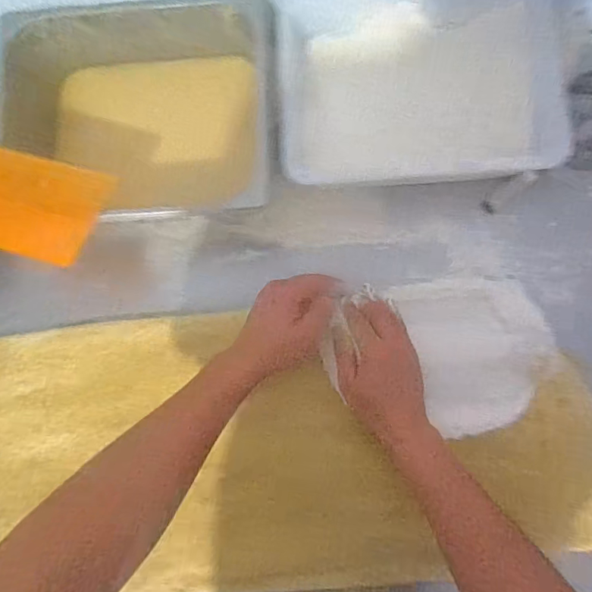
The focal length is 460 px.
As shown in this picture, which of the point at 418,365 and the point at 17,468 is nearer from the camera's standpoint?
the point at 418,365

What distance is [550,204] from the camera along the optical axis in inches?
21.74

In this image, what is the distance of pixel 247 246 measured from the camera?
605 millimetres

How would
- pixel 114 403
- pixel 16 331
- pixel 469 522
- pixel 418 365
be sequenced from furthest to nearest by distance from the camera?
pixel 16 331, pixel 114 403, pixel 418 365, pixel 469 522

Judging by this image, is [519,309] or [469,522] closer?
[469,522]

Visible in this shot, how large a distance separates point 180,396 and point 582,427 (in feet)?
1.485

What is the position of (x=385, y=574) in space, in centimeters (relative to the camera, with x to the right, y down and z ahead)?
(10.2, 31.2, 51.9)

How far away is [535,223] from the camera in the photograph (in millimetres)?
555

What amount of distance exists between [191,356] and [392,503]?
293 mm

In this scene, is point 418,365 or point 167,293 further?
point 167,293

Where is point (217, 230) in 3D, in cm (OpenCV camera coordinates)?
(-10.0, -8.6, 59.8)

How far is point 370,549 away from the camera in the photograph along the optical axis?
20.62 inches

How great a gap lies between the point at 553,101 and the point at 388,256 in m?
0.259

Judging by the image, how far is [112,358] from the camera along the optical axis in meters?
0.587

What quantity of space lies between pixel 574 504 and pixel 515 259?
288 millimetres

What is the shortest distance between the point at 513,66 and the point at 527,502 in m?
0.507

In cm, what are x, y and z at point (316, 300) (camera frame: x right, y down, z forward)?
(2.4, 0.5, 51.1)

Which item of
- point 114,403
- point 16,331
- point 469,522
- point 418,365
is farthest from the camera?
point 16,331

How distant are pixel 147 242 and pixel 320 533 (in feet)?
1.366

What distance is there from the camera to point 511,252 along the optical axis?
55.7 cm

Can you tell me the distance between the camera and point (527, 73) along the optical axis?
513 mm

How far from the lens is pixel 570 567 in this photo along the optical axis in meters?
0.488

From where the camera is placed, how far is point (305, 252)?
23.75 inches
